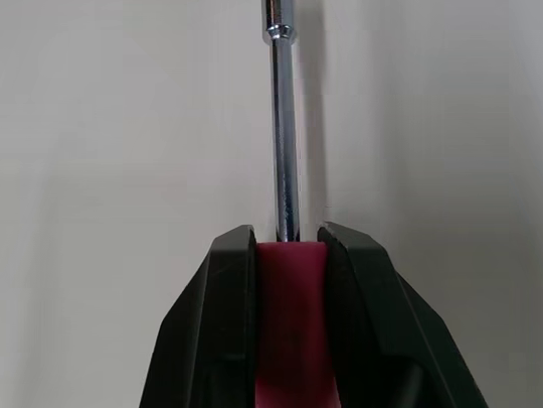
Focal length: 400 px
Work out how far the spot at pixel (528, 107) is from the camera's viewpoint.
134 mm
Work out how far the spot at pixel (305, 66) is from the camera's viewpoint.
139 mm
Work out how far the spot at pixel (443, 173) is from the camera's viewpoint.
128 mm
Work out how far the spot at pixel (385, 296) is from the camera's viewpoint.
65 mm
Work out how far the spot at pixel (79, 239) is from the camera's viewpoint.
125 mm
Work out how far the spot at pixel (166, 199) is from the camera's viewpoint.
126 mm
